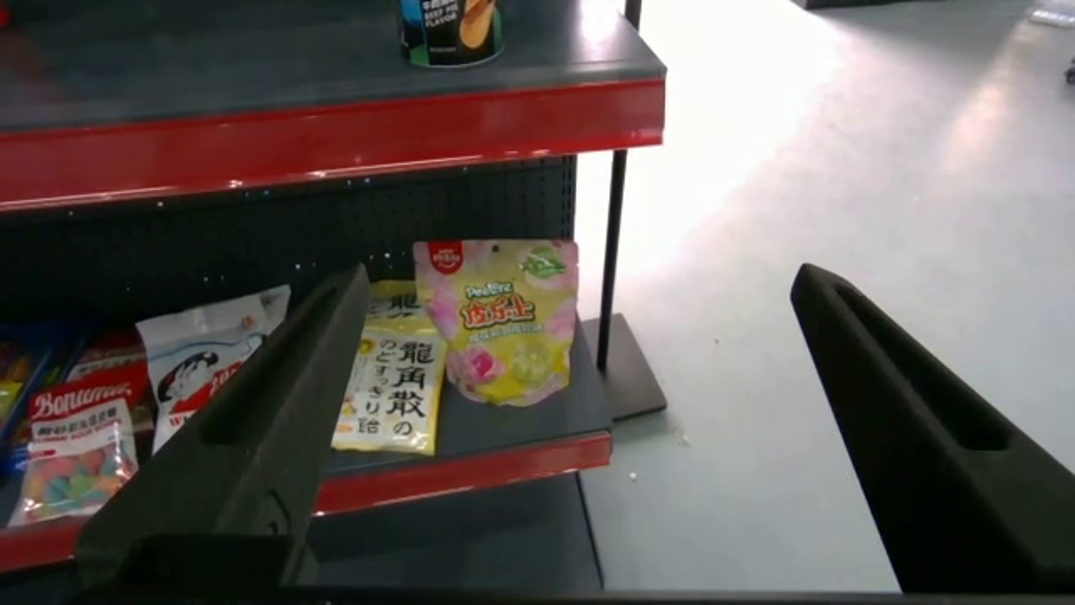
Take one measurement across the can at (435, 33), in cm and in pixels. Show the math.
Actual size: about 6.0 cm
Opposite edges: (400, 33), (501, 33)
Size in the image = 501 - 400 = 101 px
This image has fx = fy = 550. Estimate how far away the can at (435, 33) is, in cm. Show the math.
Distance = focal length * actual size / size in the image = 550 * 6.0 / 101 = 32.7 cm
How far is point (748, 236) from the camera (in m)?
1.73
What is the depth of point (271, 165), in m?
0.31
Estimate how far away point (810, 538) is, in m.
1.08
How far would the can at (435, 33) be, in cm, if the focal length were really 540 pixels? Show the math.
Distance = focal length * actual size / size in the image = 540 * 6.0 / 101 = 32.1 cm
